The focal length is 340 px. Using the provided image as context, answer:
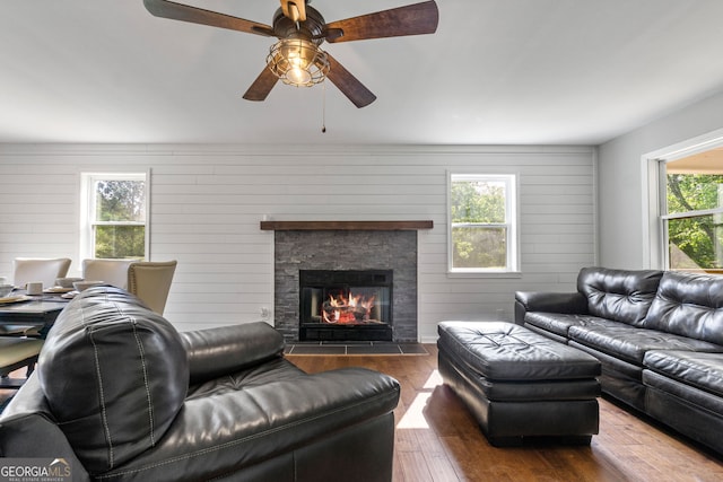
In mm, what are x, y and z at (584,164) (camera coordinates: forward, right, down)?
(4289, 2819, -971)

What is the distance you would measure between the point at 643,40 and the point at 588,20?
50 centimetres

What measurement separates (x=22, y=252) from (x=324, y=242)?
12.1 ft

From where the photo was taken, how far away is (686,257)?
131 inches

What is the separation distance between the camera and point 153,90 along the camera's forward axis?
2.81m

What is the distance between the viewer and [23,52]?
2.29 m

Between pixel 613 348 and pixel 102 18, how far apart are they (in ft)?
12.8

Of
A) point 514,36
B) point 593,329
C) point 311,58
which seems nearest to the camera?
point 311,58

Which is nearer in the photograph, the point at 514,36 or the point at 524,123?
the point at 514,36

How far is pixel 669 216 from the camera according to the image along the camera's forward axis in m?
3.46

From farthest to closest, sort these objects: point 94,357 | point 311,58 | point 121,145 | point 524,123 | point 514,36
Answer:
point 121,145 > point 524,123 > point 514,36 > point 311,58 > point 94,357

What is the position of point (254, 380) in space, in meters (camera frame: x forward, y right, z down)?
(1.61, -0.51, 0.66)

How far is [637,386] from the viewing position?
7.35 ft

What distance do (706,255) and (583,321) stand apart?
131cm

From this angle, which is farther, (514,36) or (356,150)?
(356,150)

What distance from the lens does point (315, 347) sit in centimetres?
388

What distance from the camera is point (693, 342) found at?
2334mm

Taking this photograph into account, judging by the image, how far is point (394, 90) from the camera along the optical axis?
2.85 metres

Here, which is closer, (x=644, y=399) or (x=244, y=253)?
(x=644, y=399)

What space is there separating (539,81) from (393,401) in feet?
8.81

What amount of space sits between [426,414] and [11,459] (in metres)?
2.10

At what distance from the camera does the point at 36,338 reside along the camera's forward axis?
228 cm

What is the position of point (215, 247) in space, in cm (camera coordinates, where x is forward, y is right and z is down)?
(419, -181, 8)
